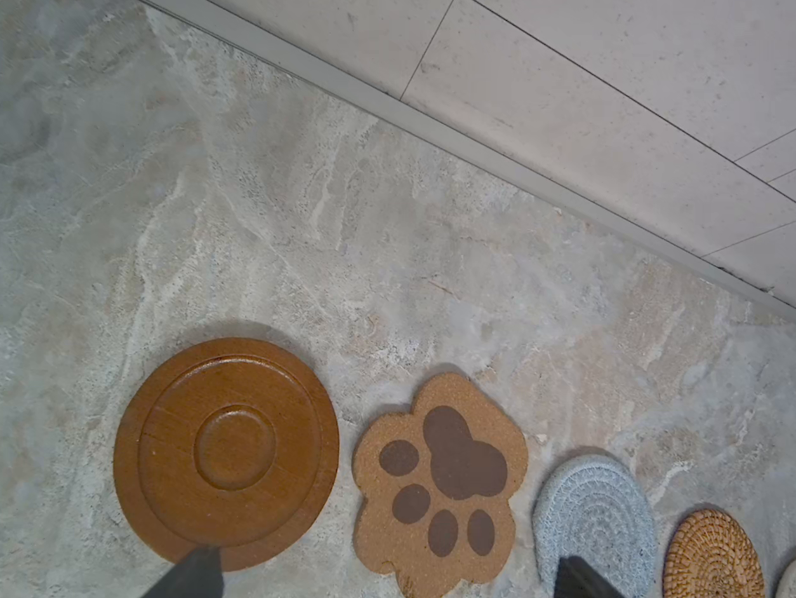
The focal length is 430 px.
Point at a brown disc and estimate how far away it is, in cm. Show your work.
Location: (225, 451)
Edge pixels: (117, 434), (336, 471)
Apparent size = sqrt((336 - 117)**2 + (471 - 434)**2) = 222 px
Real size ~ 10.9 cm
Distance from the camera = focal length * real size / apparent size = 430 * 10.9 / 222 = 21.1 cm
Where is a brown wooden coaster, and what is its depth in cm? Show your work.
Location: (440, 459)
Edge pixels: (371, 569), (508, 418)
Apparent size = sqrt((508 - 371)**2 + (569 - 418)**2) = 204 px
Real size ~ 12.1 cm
Distance from the camera = focal length * real size / apparent size = 430 * 12.1 / 204 = 25.5 cm
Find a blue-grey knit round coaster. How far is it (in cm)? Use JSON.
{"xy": [593, 520], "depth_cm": 29.8}
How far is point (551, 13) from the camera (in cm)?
25.2
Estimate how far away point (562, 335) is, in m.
0.32
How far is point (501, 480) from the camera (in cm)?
27.7
